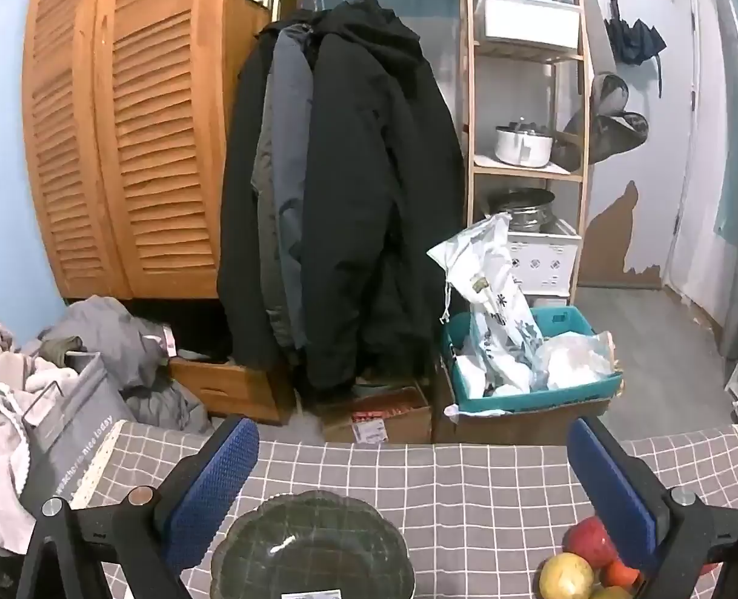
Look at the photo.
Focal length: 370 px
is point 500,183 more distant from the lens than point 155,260 yes
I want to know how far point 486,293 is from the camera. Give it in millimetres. 653
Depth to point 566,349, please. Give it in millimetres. 674
